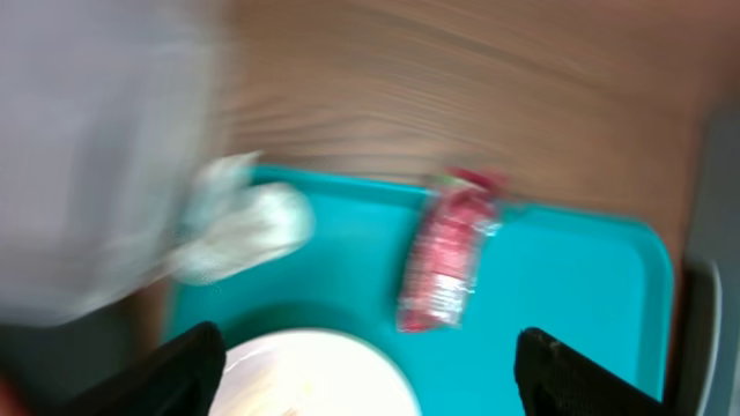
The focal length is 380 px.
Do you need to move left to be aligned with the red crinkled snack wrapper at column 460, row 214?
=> no
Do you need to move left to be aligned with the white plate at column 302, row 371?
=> yes
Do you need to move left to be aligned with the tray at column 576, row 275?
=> no
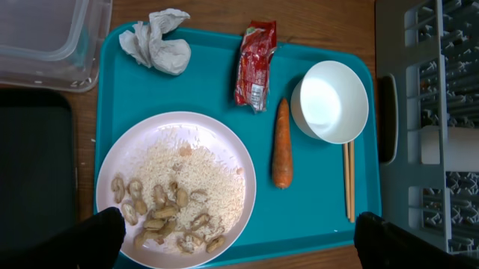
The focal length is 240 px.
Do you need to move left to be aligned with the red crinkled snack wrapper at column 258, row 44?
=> no
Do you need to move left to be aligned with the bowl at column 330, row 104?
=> no
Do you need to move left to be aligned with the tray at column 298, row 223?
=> no
